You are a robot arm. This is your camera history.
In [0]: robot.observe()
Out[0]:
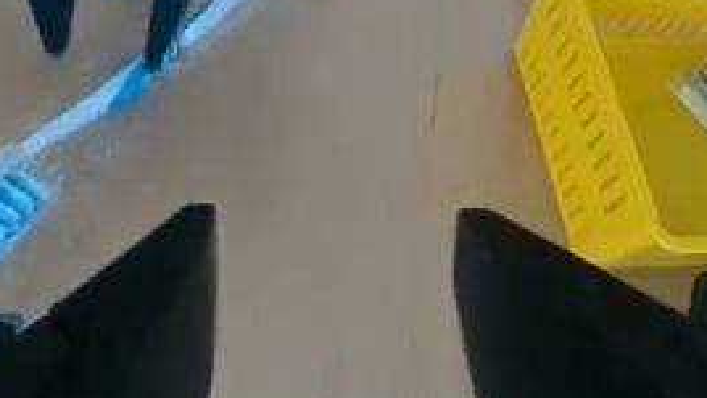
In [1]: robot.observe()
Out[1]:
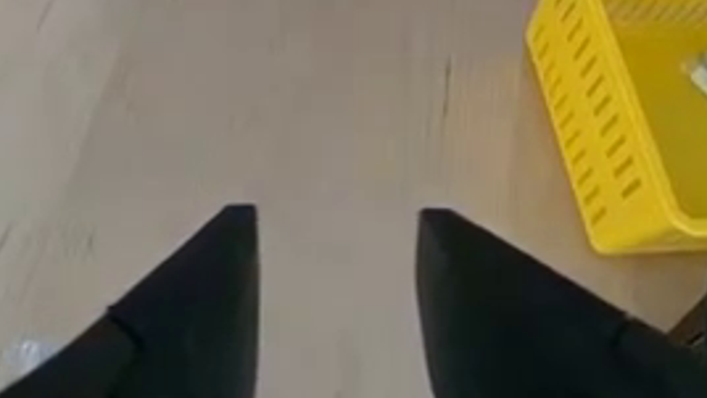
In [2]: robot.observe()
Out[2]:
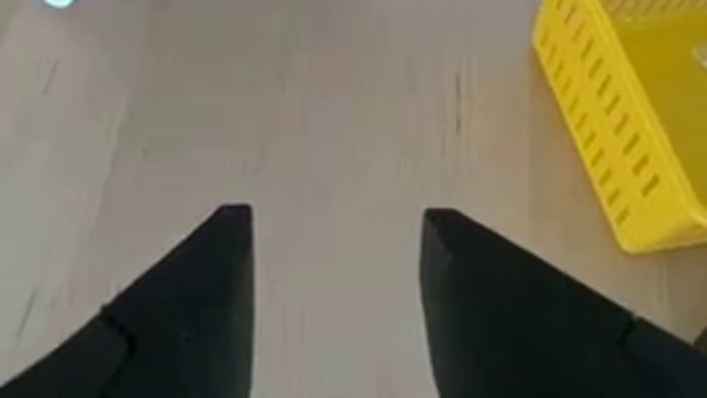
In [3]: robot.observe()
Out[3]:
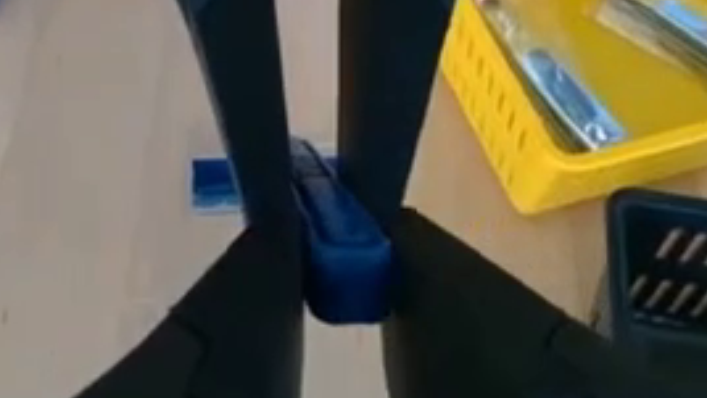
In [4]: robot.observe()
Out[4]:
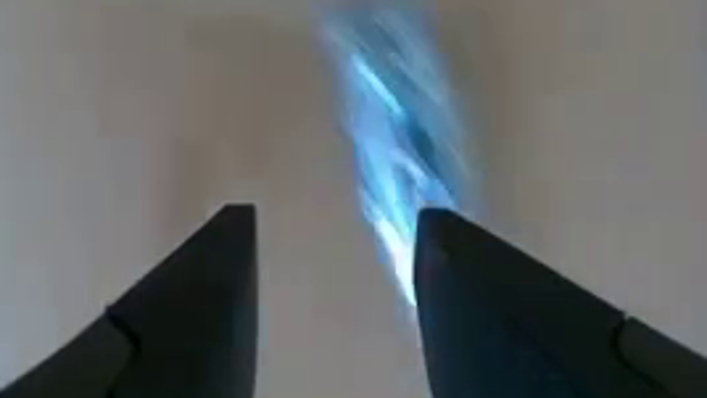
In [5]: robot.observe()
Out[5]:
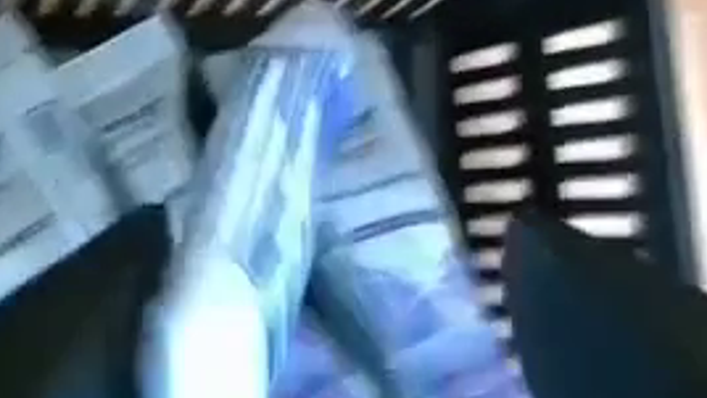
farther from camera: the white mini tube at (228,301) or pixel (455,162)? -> pixel (455,162)
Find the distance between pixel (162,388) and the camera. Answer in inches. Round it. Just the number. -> 3
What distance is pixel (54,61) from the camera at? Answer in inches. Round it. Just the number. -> 6
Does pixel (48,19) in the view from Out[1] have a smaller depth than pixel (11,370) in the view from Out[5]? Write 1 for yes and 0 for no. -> 0
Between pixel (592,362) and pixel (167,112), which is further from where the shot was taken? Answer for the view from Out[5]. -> pixel (167,112)
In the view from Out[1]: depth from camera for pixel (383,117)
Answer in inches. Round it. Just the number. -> 12
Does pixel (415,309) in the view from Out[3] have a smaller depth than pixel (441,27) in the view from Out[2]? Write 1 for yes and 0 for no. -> 1
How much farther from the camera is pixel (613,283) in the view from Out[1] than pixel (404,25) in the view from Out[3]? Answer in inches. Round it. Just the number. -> 7
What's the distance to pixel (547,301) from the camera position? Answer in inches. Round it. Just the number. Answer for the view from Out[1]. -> 3
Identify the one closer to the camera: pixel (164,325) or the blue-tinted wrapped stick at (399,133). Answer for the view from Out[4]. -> pixel (164,325)
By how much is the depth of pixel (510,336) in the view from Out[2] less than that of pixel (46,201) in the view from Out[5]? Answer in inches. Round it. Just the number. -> 2
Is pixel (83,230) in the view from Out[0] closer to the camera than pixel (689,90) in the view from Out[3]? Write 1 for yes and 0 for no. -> 1
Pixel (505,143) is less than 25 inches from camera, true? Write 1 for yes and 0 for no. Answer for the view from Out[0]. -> 1
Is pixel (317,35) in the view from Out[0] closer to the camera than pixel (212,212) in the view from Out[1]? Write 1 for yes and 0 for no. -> 0
